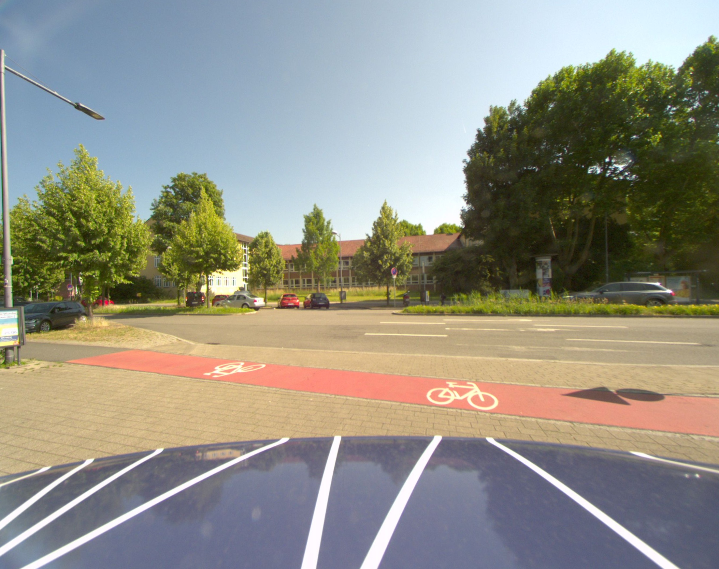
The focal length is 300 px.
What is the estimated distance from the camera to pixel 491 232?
96.2 ft

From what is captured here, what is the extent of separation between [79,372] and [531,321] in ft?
52.4

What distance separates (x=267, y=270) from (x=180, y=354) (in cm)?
1930

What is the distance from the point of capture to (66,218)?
37.8 feet

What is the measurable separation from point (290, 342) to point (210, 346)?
2.76 meters

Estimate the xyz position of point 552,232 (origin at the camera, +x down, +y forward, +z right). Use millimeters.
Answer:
(-5587, 33676, 20522)

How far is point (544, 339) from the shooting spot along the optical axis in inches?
389

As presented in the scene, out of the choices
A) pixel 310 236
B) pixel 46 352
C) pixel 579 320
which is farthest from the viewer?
pixel 310 236

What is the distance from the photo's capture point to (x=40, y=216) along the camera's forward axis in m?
11.8

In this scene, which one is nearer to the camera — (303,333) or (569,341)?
(569,341)

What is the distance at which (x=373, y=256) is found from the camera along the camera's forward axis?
2410cm

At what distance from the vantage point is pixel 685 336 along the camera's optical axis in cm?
1012

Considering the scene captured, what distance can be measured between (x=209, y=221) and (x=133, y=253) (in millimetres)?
6813

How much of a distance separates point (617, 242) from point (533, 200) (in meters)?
13.2

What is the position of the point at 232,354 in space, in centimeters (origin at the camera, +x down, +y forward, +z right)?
(209, 857, -383)

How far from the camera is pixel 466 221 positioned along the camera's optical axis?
30.5 meters

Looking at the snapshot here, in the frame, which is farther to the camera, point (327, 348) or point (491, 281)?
point (491, 281)

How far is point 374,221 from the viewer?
24.5 meters

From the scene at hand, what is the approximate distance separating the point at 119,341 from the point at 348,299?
25055mm

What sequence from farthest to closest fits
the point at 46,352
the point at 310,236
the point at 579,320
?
the point at 310,236, the point at 579,320, the point at 46,352

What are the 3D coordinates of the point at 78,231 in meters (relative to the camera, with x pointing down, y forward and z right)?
(-2.34, 12.15, -12.40)

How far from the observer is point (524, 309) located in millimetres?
15652

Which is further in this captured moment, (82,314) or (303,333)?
(82,314)
